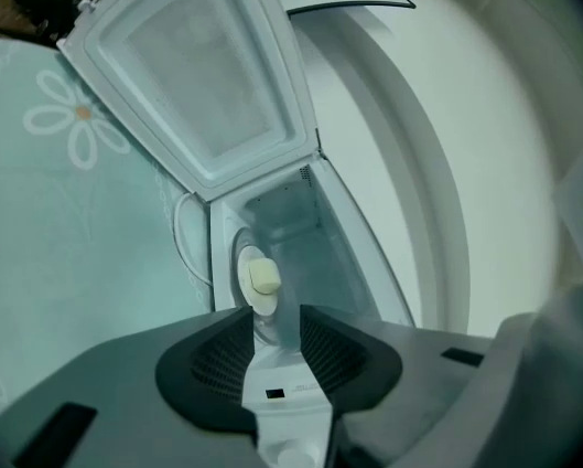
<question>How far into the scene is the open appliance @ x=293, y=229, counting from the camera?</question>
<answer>Around 0.492 m</answer>
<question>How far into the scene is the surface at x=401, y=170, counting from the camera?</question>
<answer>Around 0.613 m</answer>
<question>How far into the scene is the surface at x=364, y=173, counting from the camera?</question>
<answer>Around 0.623 m</answer>
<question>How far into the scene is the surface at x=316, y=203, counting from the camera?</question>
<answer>Around 0.404 m</answer>
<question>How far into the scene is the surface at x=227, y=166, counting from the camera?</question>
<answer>Around 0.259 m</answer>
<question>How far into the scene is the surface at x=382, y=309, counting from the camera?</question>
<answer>Around 0.172 m</answer>
